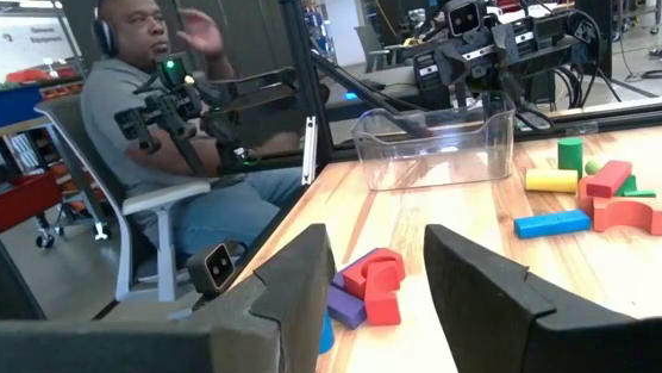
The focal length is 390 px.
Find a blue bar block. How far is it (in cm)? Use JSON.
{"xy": [564, 222], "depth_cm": 43.1}
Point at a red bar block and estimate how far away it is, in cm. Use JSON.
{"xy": [609, 179], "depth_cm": 43.6}
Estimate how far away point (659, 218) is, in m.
0.392
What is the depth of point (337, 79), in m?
0.772
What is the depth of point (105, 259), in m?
2.513
